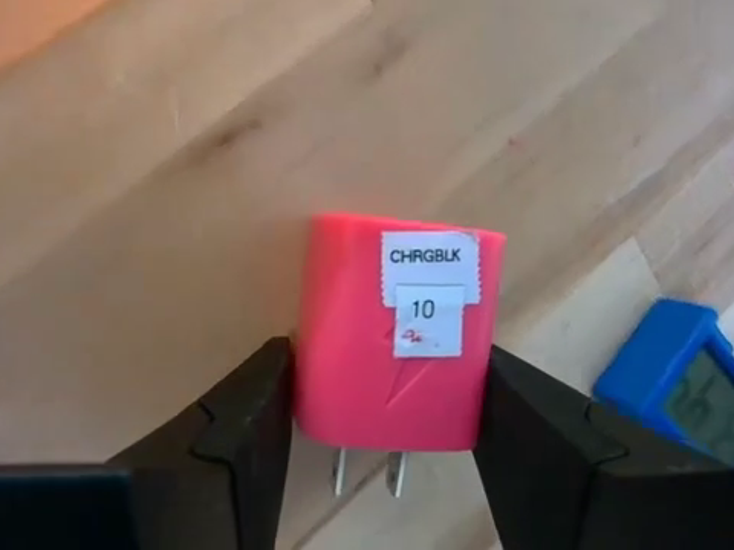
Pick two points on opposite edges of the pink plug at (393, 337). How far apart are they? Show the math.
Real size ≈ 3.9 cm
Endpoints: (379, 450), (409, 221)
Apparent size = √((409 − 379)² + (450 − 221)²) = 231 px
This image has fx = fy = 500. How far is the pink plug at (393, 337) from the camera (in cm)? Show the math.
Distance from the camera = focal length × real size / apparent size = 500 × 3.9 / 231 = 8.4 cm
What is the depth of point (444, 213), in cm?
10.8
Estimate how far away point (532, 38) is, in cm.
10.6
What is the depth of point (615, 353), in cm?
13.1
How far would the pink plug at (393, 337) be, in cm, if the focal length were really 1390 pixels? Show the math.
Distance from the camera = focal length × real size / apparent size = 1390 × 3.9 / 231 = 23.5 cm
